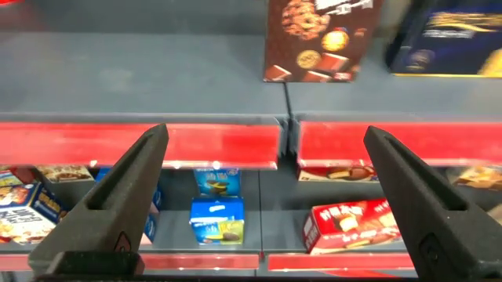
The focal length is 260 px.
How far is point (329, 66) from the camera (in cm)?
24.3
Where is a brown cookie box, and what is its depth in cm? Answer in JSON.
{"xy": [318, 39], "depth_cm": 22.2}
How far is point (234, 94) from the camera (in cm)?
24.7
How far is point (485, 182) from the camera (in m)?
0.646
